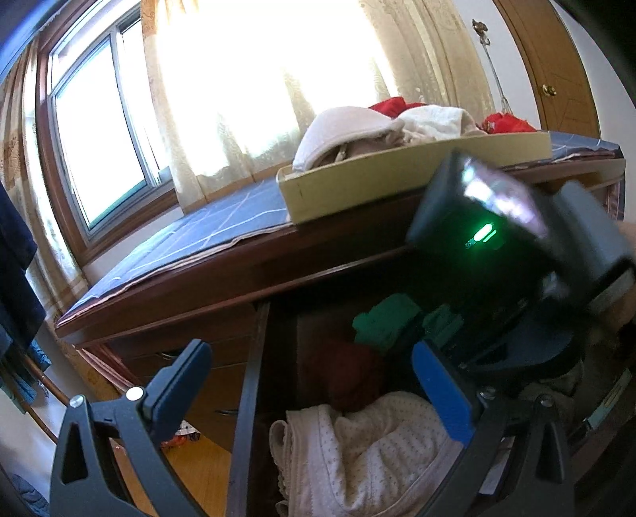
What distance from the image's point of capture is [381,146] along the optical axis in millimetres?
160

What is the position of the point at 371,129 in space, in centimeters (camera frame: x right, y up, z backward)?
(4.6, 11.0, -16.1)

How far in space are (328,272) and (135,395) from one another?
0.161 metres

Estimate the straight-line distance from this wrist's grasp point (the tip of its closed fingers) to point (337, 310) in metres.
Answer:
0.183

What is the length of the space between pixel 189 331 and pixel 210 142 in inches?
23.37

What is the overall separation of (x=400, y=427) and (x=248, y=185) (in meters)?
0.718

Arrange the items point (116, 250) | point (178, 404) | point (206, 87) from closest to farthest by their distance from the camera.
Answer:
point (178, 404) → point (206, 87) → point (116, 250)

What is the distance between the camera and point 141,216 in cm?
74.1

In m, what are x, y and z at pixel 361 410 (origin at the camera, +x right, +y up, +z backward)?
(0.037, -0.101, -0.154)

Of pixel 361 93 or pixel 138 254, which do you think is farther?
pixel 361 93

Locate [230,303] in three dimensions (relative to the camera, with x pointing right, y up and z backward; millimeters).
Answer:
(-72, -28, -207)

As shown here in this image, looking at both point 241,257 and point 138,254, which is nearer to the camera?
point 241,257

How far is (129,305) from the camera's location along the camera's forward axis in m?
0.199

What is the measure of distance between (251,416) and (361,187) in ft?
0.527

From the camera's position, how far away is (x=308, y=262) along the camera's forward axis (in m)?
0.189

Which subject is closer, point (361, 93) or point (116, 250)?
point (361, 93)

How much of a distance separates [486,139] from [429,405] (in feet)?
0.688

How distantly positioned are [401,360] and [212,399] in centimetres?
32.1

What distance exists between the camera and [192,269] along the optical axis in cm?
18.3

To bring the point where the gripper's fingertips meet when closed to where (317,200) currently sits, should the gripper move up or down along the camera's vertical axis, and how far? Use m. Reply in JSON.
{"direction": "up", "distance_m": 0.082}

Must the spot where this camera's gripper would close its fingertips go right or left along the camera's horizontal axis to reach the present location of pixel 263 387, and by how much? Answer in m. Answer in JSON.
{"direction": "left", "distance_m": 0.032}

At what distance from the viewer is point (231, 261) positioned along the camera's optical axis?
182 mm

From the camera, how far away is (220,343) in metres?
0.276

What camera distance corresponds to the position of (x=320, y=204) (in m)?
0.158

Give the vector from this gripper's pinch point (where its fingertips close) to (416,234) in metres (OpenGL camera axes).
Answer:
(0.046, 0.051, 0.034)

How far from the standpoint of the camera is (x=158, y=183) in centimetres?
75.8

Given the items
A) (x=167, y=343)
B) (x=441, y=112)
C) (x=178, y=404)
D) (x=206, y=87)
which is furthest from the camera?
(x=206, y=87)
